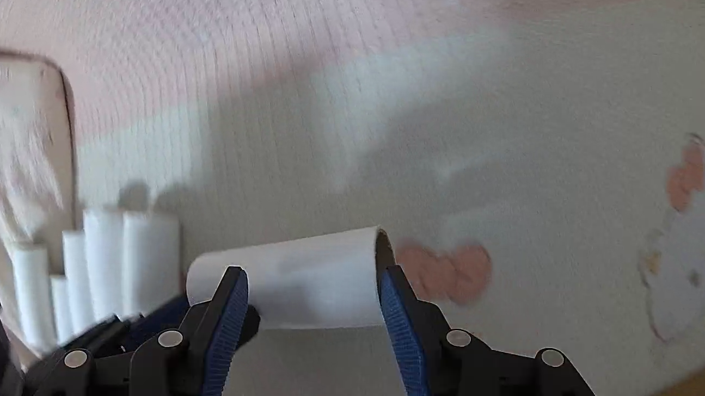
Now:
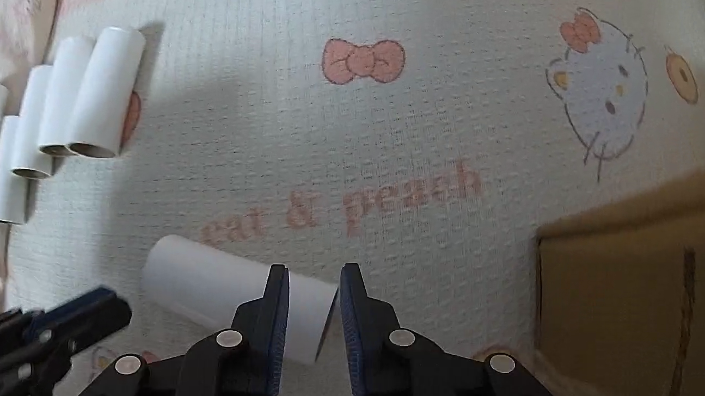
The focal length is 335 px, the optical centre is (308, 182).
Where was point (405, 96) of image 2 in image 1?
[485, 321]
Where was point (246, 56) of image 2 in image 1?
hidden
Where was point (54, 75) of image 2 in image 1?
[90, 256]
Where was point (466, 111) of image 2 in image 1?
[546, 331]
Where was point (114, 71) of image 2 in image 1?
[153, 267]
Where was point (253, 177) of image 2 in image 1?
[324, 394]
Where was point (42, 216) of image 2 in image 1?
hidden
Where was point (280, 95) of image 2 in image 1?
hidden
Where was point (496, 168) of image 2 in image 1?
hidden
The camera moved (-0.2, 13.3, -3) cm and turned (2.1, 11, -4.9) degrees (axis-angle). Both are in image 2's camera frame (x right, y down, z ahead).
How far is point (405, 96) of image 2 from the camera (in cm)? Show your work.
In image 1: (485, 321)
Lens distortion: too large to triangulate
Estimated depth ~ 18.4 cm
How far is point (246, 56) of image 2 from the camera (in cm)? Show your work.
In image 1: hidden, so can't triangulate
Estimated depth ~ 20.9 cm
